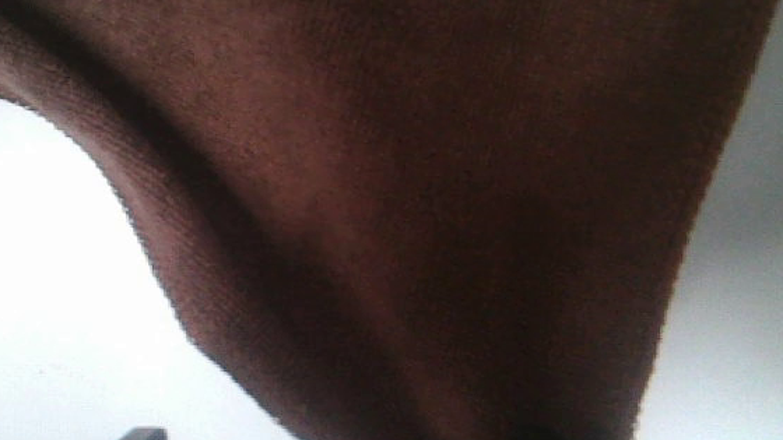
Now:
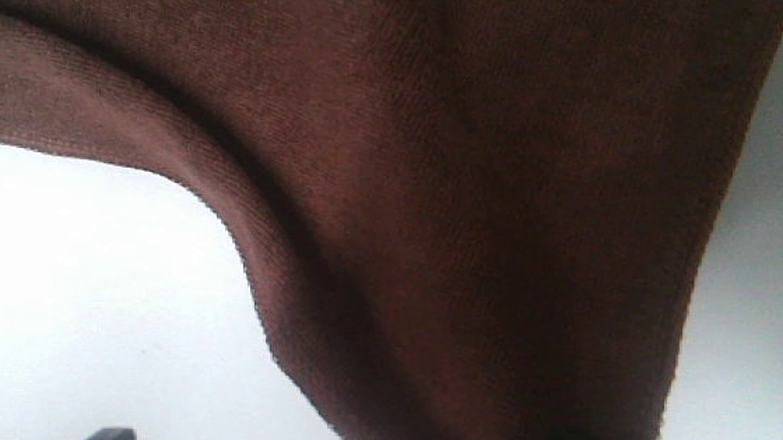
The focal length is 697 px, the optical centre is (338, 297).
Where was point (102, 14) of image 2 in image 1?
out of view
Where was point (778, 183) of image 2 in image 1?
out of view
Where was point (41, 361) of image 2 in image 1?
out of view
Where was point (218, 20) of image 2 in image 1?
out of view
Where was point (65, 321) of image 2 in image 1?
out of view
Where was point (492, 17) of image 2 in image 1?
out of view
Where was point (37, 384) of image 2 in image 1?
out of view
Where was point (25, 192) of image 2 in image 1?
out of view
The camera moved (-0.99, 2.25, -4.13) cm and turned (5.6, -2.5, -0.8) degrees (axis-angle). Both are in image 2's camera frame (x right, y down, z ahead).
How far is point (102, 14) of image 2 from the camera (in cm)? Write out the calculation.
In image 1: out of view, so can't triangulate
Depth by eye ≈ 18.3 cm
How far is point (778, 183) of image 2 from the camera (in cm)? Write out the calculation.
In image 1: out of view, so can't triangulate
Depth by eye ≈ 18.4 cm
